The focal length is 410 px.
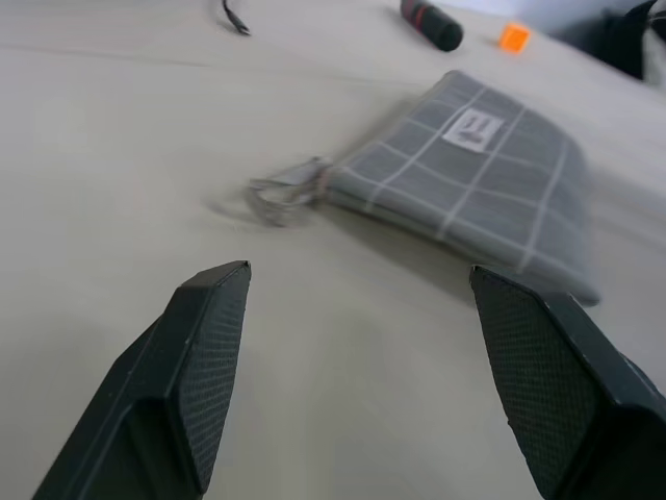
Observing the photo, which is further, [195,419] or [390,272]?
[390,272]

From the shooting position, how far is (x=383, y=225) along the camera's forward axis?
19.3 cm

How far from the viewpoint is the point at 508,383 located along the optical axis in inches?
3.21

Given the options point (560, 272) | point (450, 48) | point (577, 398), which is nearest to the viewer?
point (577, 398)

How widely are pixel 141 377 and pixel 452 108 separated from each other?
263mm

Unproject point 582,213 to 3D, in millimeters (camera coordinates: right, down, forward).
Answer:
(132, -20, 215)

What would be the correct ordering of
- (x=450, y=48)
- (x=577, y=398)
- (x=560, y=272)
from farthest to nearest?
(x=450, y=48) > (x=560, y=272) > (x=577, y=398)

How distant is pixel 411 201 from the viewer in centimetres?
18.2

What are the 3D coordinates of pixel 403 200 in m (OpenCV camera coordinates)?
(0.031, -0.022, 0.181)

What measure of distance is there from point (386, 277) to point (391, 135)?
9.6cm

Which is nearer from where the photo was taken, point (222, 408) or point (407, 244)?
point (222, 408)

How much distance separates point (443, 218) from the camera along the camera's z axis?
0.178m

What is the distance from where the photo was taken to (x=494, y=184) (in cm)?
21.1

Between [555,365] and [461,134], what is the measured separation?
0.674ft

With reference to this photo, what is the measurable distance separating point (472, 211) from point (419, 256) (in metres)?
0.032

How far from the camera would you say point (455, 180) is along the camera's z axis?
20.6 centimetres

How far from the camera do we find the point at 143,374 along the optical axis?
6.0 centimetres

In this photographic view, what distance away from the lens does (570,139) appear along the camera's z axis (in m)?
0.283

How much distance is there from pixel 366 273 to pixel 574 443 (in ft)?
0.356

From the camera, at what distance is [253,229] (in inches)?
6.56

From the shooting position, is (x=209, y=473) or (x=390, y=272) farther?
(x=390, y=272)

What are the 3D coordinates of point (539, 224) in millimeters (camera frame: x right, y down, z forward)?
(97, -12, 190)

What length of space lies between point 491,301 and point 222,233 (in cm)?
10.6
